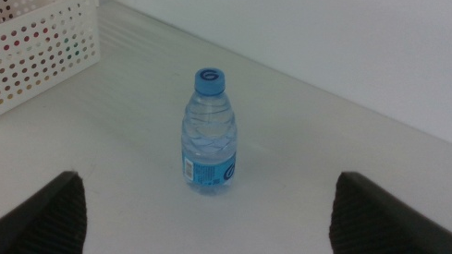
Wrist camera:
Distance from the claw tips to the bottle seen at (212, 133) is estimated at 13.3 in.
